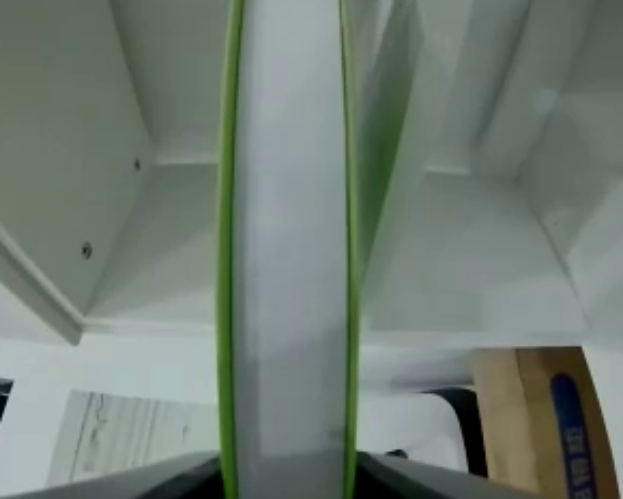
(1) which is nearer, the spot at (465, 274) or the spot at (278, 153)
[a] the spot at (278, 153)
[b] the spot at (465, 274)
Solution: a
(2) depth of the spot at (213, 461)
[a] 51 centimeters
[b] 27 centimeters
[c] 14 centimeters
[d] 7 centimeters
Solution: d
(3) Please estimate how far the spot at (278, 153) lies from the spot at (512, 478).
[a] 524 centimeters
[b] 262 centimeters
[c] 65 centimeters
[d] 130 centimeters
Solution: c
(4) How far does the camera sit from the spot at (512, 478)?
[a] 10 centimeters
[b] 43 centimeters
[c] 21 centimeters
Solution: b
